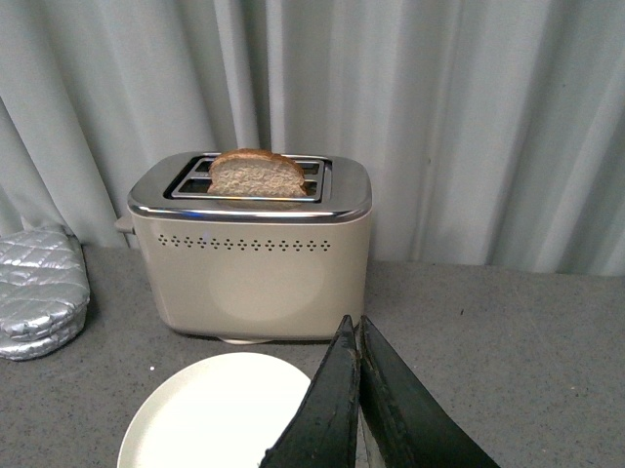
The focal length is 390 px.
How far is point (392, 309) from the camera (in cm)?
51.6
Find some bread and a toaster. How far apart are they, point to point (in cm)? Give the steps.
Bread: pixel (241, 173), depth ≈ 37.1 cm
Toaster: pixel (244, 268), depth ≈ 39.2 cm
Offset across the image ≈ 9.3 cm
Depth offset = 39.2 - 37.1 = 2.1 cm
Straight-line distance = sqrt(offset across the image^2 + depth offset^2) = sqrt(9.3^2 + 2.1^2) = 9.5 cm
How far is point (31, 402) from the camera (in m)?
0.40
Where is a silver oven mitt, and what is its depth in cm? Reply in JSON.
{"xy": [44, 287], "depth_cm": 48.8}
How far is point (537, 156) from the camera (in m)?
0.55
